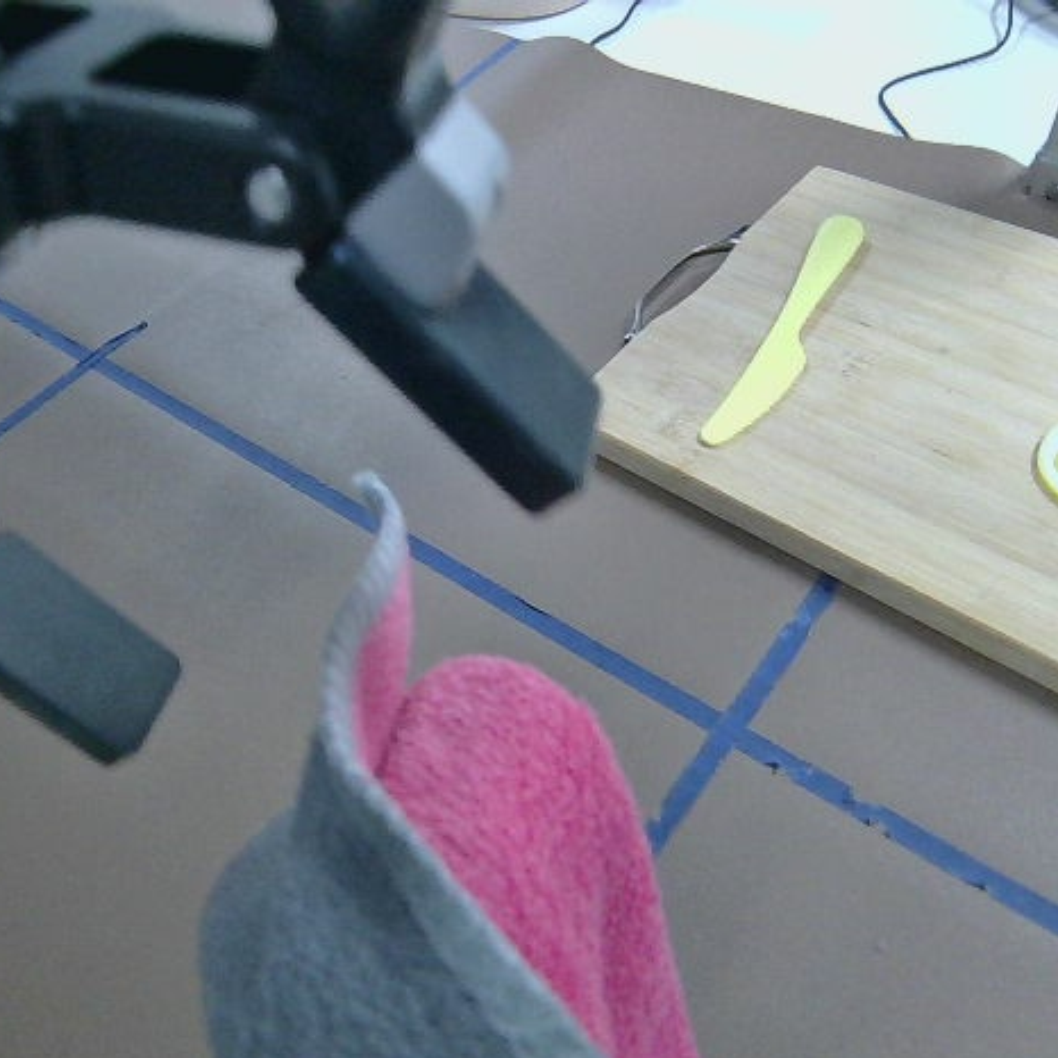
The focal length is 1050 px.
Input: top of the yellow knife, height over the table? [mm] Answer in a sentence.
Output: It reaches 20 millimeters.
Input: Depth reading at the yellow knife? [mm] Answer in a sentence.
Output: It's 491 millimeters away.
